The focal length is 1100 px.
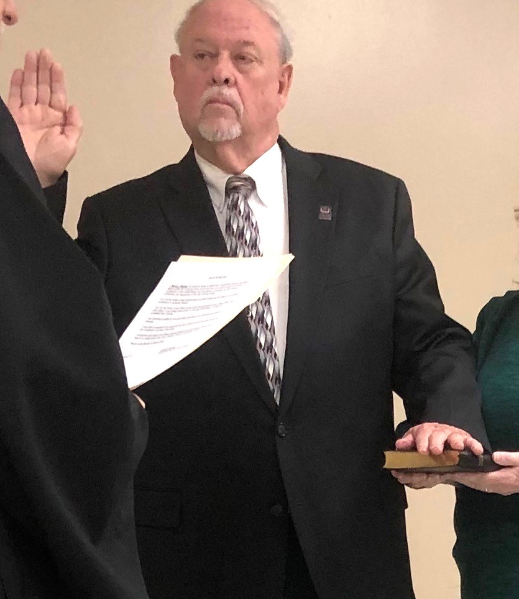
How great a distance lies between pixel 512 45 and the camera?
10.3ft

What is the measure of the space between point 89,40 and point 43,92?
89 centimetres

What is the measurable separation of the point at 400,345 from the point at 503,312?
291mm

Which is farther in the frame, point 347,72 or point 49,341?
point 347,72

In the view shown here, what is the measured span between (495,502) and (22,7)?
1.47 m

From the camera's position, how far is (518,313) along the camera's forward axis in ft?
6.86

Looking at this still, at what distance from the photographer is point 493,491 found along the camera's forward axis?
1.78m

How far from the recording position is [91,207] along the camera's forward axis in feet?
6.62

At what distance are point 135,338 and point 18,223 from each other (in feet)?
0.89

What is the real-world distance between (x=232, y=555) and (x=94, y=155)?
43.3 inches

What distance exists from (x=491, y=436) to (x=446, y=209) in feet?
3.80

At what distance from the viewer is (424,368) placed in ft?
6.17

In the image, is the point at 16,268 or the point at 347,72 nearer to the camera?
the point at 16,268

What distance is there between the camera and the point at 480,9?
308 cm

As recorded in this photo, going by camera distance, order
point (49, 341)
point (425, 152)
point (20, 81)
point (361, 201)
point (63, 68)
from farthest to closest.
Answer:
point (425, 152) → point (63, 68) → point (361, 201) → point (20, 81) → point (49, 341)

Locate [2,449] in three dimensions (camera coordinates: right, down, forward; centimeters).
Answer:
(-26, 15, 111)

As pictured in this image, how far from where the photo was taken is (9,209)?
1.16m

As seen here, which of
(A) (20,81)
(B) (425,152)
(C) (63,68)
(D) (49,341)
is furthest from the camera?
(B) (425,152)

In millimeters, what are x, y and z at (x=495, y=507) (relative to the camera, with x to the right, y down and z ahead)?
(410, 361, 1921)

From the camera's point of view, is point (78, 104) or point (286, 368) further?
point (78, 104)

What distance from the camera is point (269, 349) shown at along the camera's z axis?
1868 mm

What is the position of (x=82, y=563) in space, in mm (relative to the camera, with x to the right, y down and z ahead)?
(-187, 279, 1147)

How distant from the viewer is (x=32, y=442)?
3.62 ft
